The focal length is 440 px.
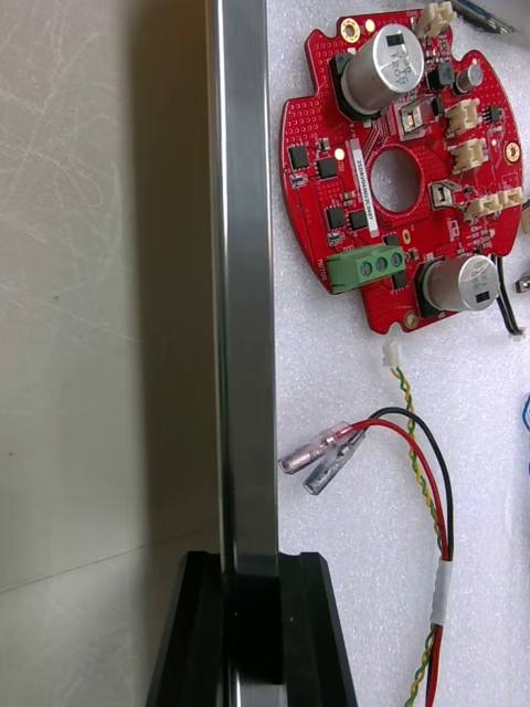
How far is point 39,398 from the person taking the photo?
9.9 cm

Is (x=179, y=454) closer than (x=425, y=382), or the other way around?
(x=179, y=454)

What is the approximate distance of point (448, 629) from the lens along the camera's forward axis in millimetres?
173

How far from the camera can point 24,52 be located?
0.094 m

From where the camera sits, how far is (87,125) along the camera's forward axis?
102 mm

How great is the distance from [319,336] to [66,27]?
0.332ft

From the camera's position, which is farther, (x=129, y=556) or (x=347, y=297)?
(x=347, y=297)

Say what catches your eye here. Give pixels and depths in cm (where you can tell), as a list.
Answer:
- metal tray [244,277]
- circuit board [402,176]: 14.7 cm

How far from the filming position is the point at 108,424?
0.107m

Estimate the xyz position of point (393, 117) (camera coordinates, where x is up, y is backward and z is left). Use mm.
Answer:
(74, -136, -44)

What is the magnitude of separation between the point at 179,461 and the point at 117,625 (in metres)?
0.044

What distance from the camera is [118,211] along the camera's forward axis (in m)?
0.106

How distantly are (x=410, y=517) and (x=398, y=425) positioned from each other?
3.6cm

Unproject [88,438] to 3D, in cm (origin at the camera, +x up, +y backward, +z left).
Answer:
(-2.0, -10.5, 4.0)

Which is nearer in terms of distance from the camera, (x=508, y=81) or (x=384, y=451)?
(x=384, y=451)

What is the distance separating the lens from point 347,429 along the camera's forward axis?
139mm

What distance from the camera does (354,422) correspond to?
14.5cm

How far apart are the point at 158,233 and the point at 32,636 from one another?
10.1 cm
